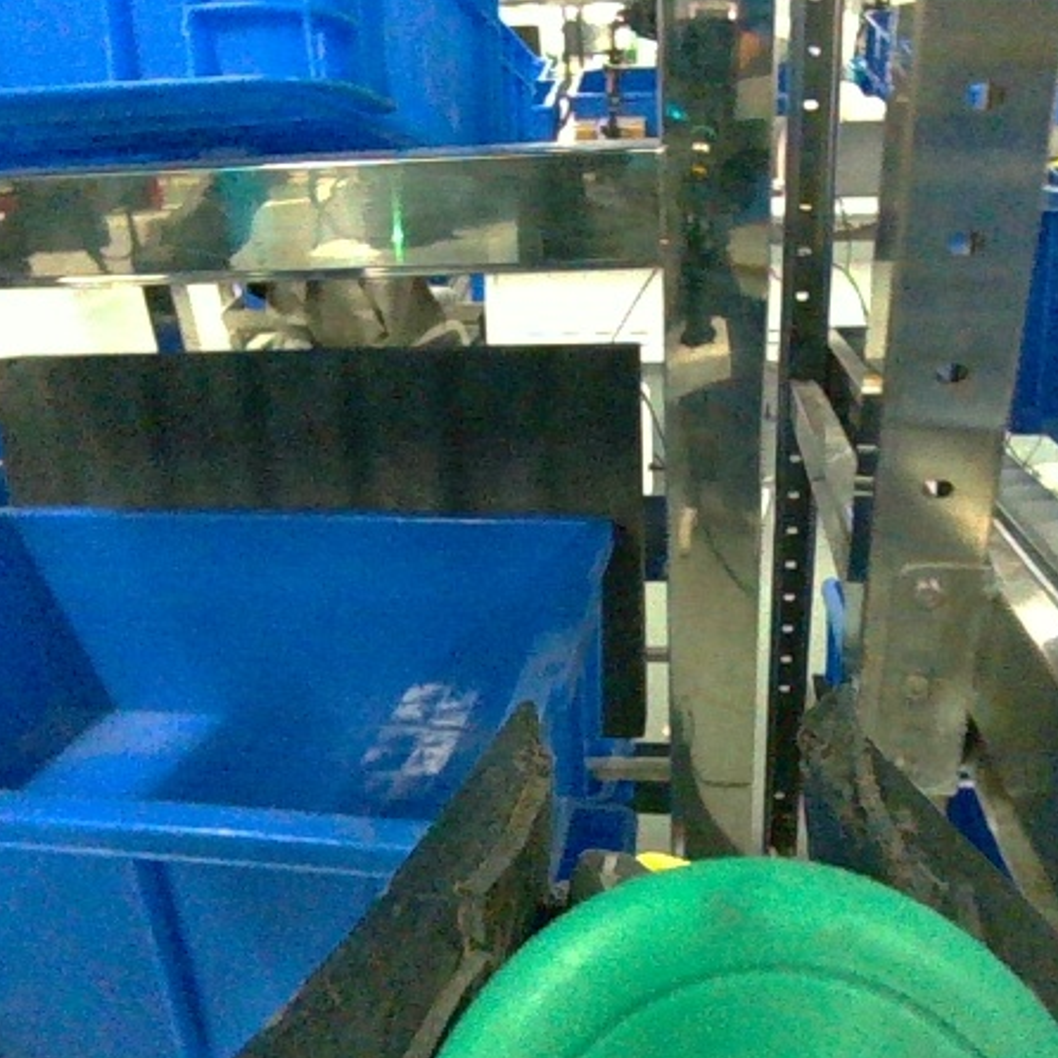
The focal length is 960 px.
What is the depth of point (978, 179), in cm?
31.7
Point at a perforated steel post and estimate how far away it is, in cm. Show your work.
Pixel: (957, 354)
Opposite edges: (886, 349), (1015, 367)
Size in pixels = √((1015 − 886)² + (367 − 349)²) = 130 px
Actual size ≈ 4.8 cm
Distance = focal length × actual size / size in pixels = 960 × 4.8 / 130 = 35.4 cm
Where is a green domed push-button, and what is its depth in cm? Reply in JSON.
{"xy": [767, 969], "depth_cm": 6.4}
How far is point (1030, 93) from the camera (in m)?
0.30
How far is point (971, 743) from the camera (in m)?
0.43
